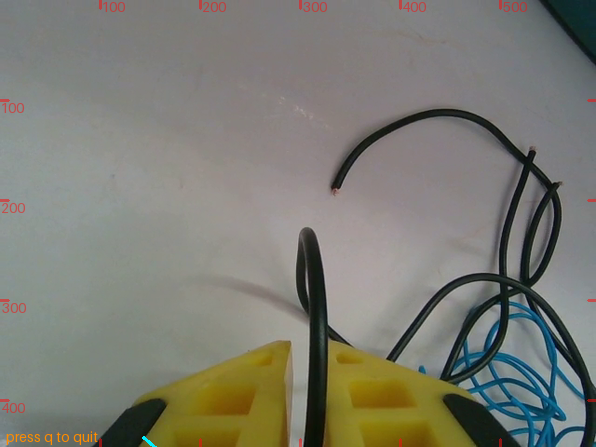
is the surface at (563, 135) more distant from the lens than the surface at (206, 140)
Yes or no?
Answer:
Yes.
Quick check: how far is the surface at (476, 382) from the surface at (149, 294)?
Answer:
13.9 centimetres.
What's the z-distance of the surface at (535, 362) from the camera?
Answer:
17.6 centimetres.
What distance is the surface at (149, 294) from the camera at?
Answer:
11.0 centimetres.
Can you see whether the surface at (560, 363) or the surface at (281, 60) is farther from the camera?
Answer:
The surface at (560, 363).
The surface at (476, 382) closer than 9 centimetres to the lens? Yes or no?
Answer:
No.
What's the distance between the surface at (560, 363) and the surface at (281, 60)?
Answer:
19.8 centimetres.
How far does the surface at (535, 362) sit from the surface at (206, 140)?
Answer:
18.2 centimetres.
